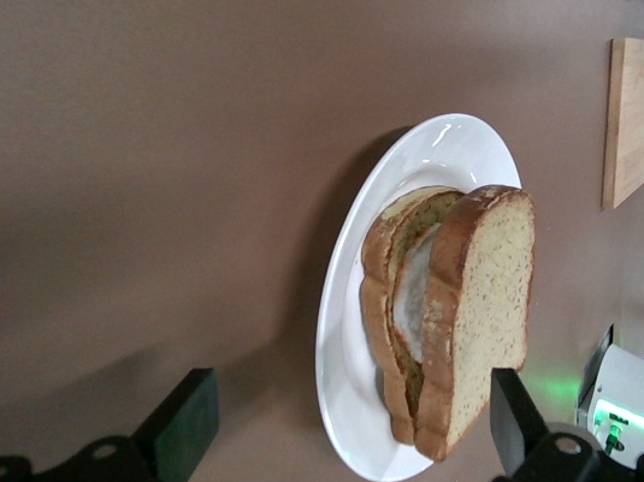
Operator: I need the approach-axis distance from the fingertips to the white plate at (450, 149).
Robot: Looks like 131 millimetres.
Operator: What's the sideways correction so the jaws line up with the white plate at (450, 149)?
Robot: Around 51 millimetres to the right.
